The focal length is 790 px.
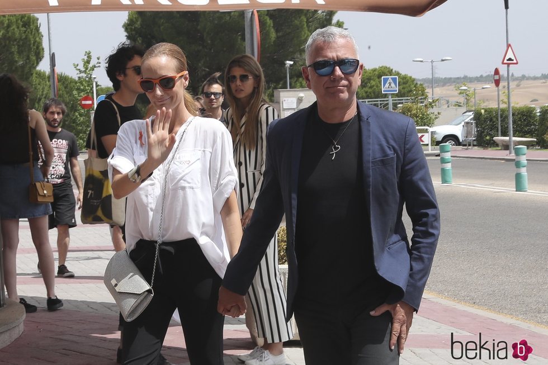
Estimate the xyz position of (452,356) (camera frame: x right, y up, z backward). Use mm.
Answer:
(1149, -1122, -5094)

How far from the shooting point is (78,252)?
10781 mm

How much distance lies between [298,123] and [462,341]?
3.17 meters

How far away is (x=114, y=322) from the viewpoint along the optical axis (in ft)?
20.7

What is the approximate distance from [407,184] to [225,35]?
1465 inches

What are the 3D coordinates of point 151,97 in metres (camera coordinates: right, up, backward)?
(-0.53, 0.37, -3.43)

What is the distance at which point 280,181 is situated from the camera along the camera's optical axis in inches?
119

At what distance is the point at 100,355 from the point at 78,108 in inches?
1782

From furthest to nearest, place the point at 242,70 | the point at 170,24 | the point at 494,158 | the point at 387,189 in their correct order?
the point at 170,24, the point at 494,158, the point at 242,70, the point at 387,189

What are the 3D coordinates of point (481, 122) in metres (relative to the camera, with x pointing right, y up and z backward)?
(9.97, 2.91, -38.12)

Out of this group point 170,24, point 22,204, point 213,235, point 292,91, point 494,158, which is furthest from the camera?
point 170,24

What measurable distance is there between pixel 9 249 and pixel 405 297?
4661mm

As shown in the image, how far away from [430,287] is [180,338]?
3.32 m

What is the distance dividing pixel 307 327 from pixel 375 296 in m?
0.30

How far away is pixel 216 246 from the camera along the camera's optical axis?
3.34 m

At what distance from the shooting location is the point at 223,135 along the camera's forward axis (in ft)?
11.4

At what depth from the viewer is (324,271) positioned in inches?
111

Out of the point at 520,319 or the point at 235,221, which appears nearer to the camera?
the point at 235,221

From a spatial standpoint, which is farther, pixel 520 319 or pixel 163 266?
pixel 520 319

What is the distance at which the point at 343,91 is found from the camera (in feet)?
9.43

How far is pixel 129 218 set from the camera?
3.41m

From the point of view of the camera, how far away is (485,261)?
30.3 feet

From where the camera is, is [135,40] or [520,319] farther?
[135,40]
